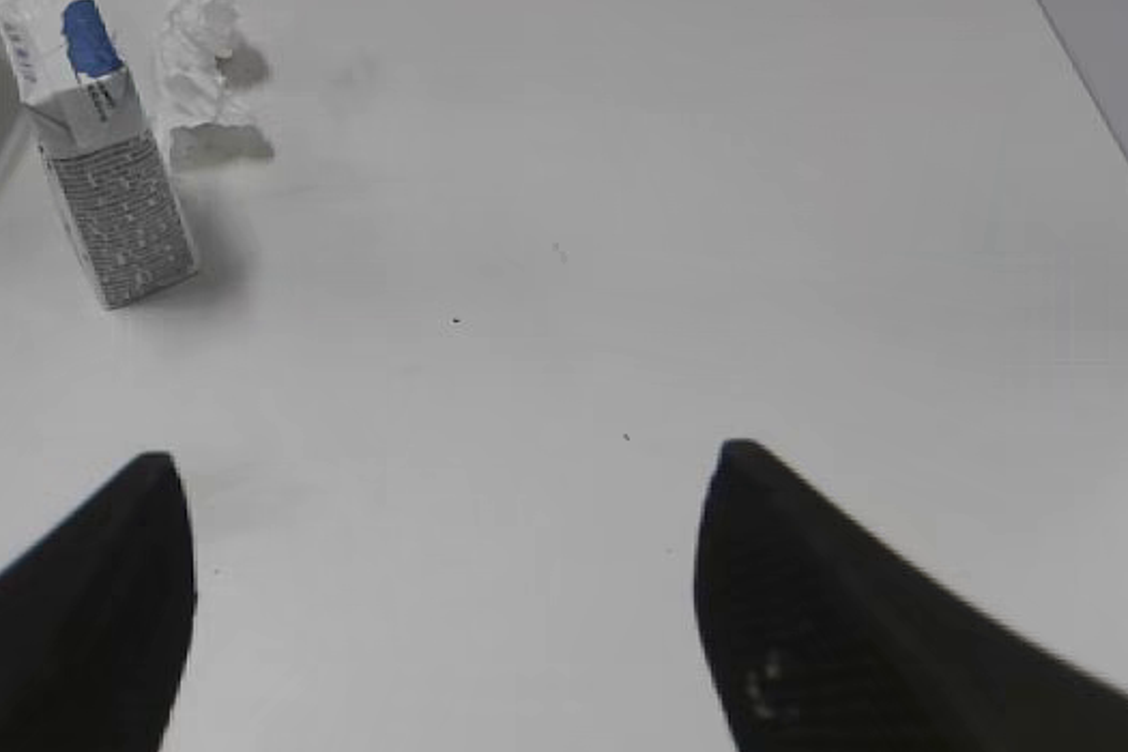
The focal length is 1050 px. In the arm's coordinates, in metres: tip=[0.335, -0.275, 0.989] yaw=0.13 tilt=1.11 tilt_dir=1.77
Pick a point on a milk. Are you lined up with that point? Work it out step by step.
Milk: pixel (102, 140)
Where the gripper would land if it went straight down: below the picture
Offset right in the picture ~ -0.126 m
Offset up in the picture ~ 0.208 m
Picture right, in the arm's axes = (cos(yaw), sin(yaw)) = (cos(0.13), sin(0.13)) = (0.992, 0.130)
Picture up, in the arm's axes = (-sin(yaw), cos(yaw)) = (-0.130, 0.992)
Move = offset right * picture right + offset up * picture up = -0.126 * (0.992, 0.130) + 0.208 * (-0.130, 0.992) = (-0.152, 0.190) m
Target = tip + move = (0.335, -0.275) + (-0.152, 0.190) = (0.183, -0.085) m
Distance to move = sqrt((-0.152)**2 + 0.190**2) = 0.243 m
Lined up (within 0.02 m)? 0.243 >= 0.02, so no
